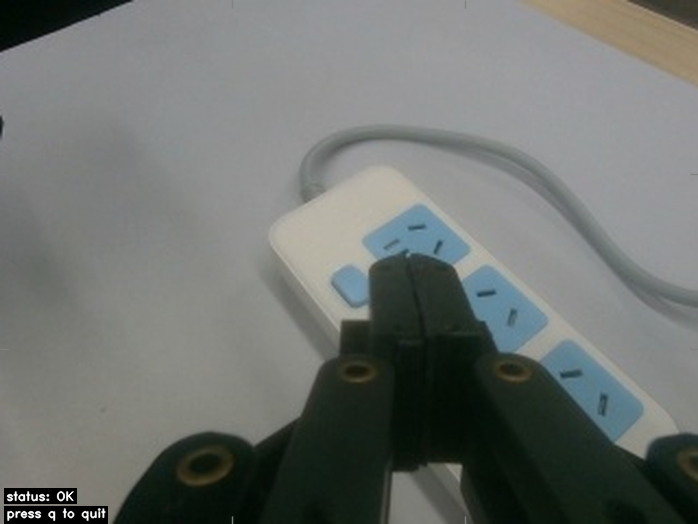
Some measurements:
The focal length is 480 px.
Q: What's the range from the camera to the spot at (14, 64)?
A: 13.7 inches.
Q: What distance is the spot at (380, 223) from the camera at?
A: 8.2 inches.
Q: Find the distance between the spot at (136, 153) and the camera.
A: 11.3 inches.
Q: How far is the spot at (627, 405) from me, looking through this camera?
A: 6.2 inches.
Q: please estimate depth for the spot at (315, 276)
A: 7.8 inches.
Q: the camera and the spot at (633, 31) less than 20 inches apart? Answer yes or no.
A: Yes.
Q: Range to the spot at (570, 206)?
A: 9.4 inches.
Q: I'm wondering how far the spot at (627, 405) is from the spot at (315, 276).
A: 4.9 inches.
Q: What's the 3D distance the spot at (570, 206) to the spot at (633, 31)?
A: 8.0 inches.
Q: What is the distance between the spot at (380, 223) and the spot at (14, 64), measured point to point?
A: 12.5 inches.
